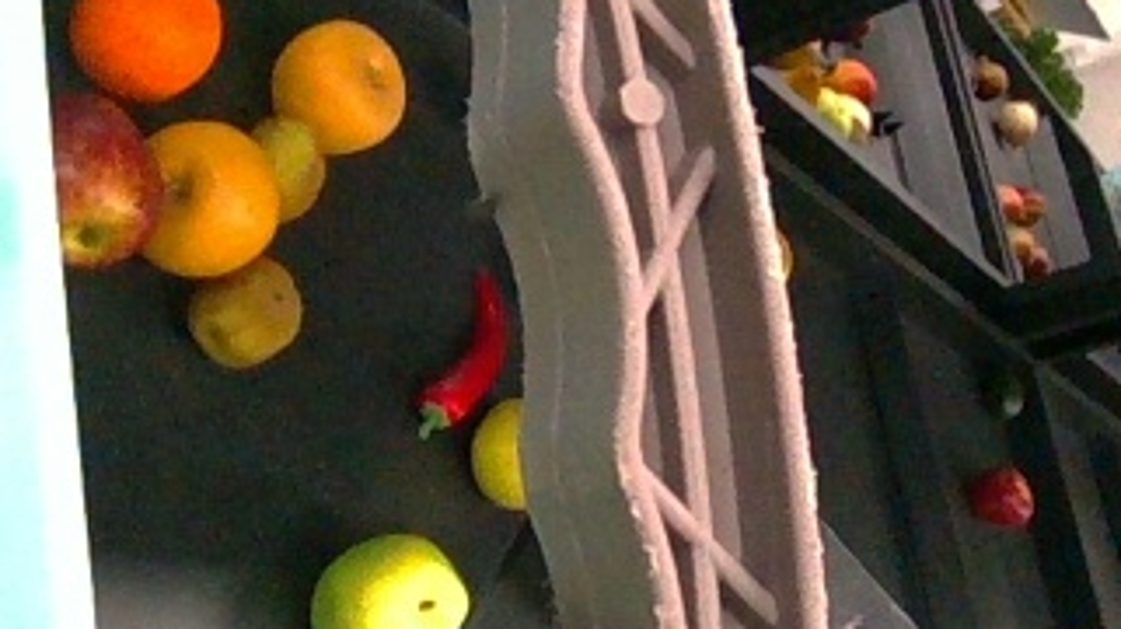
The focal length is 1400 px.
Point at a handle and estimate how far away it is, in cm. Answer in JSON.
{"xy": [574, 92], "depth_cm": 8.0}
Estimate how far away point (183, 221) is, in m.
0.69
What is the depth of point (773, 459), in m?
0.08
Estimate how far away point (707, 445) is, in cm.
7.9
